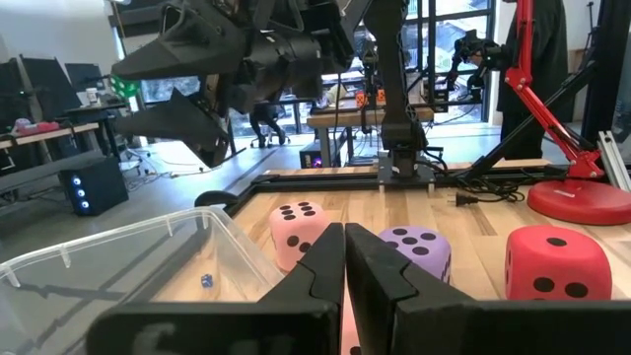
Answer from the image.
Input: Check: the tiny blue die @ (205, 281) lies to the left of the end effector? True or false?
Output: true
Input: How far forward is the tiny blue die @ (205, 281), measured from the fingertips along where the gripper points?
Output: 275 mm
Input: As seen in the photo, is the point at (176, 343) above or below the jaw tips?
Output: below
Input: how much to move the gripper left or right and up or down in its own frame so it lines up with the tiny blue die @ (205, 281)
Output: left 168 mm, then down 230 mm
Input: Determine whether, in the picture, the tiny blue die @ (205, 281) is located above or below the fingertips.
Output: below
